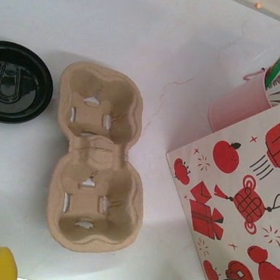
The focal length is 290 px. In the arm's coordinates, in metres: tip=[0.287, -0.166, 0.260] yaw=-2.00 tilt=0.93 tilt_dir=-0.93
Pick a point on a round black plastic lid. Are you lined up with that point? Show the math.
Round black plastic lid: pixel (6, 81)
Where the gripper would land if it went straight down: (27, 257)
Error right in the picture ≈ -0.048 m
Error up in the picture ≈ 0.185 m
Picture right, in the arm's axes = (cos(yaw), sin(yaw)) = (cos(-2.00), sin(-2.00)) = (-0.416, -0.909)
Picture up, in the arm's axes = (-sin(yaw), cos(yaw)) = (0.909, -0.416)
Move = error right * picture right + error up * picture up = -0.048 * (-0.416, -0.909) + 0.185 * (0.909, -0.416) = (0.188, -0.033) m
Target = tip + move = (0.287, -0.166) + (0.188, -0.033) = (0.475, -0.199) m
Distance to move = sqrt(0.188^2 + (-0.033)^2) = 0.191 m
Lined up (within 0.02 m)? 0.191 >= 0.02, so no
